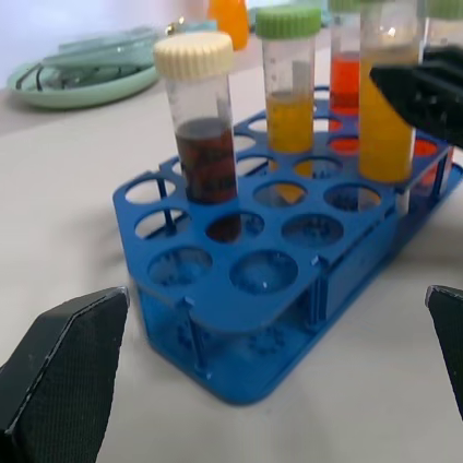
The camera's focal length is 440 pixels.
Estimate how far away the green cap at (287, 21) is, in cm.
23.7
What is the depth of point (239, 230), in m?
0.227
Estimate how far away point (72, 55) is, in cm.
50.8
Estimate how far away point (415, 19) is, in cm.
19.1
